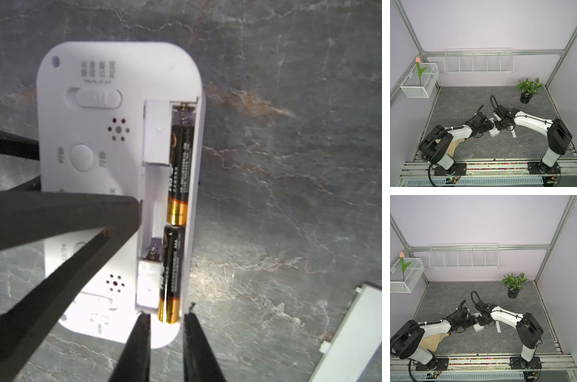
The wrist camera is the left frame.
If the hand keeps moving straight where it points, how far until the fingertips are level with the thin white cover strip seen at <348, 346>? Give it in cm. It's 3.0 cm.
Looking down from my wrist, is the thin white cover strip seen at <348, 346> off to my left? No
